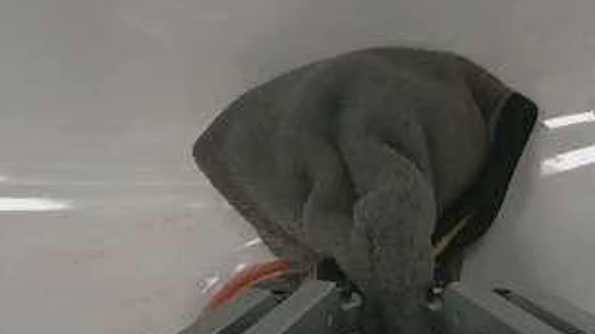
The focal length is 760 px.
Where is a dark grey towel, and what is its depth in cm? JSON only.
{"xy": [362, 153], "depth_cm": 20.6}
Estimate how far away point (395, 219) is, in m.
0.186
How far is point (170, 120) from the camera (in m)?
0.284
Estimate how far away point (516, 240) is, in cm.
23.8
